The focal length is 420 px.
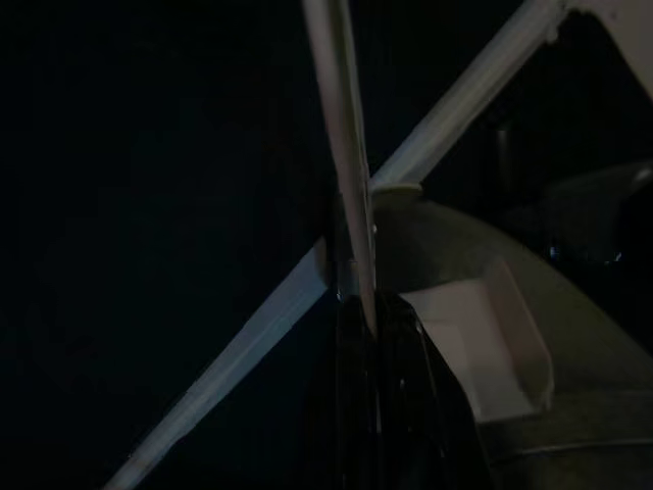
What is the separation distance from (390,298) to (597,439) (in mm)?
71

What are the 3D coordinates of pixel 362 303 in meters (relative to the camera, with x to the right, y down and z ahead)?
(0.007, 0.013, 0.088)

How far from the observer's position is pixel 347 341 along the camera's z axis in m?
0.080

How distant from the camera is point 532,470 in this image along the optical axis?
106 millimetres

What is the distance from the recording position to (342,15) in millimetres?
62

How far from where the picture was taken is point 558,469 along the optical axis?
10.4cm

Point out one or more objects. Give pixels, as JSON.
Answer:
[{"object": "thin pale strip", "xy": [343, 153]}]

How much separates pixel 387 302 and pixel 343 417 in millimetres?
28

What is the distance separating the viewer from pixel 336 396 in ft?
0.232

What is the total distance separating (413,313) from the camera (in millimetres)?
87

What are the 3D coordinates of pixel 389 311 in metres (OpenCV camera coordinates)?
(0.012, 0.014, 0.087)

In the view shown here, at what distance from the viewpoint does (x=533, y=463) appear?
107 millimetres

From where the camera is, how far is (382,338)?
8.6 centimetres
